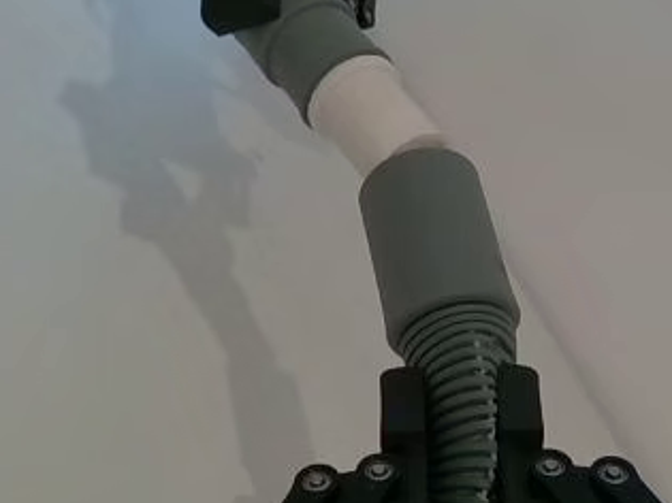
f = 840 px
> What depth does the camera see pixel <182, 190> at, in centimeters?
about 39.8 cm
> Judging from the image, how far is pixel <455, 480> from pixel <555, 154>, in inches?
about 22.2 in
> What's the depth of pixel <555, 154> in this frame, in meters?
about 0.683 m
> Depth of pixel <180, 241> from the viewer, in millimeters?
about 370 mm
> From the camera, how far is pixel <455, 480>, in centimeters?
about 15.7 cm
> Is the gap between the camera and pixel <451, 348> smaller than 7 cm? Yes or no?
no
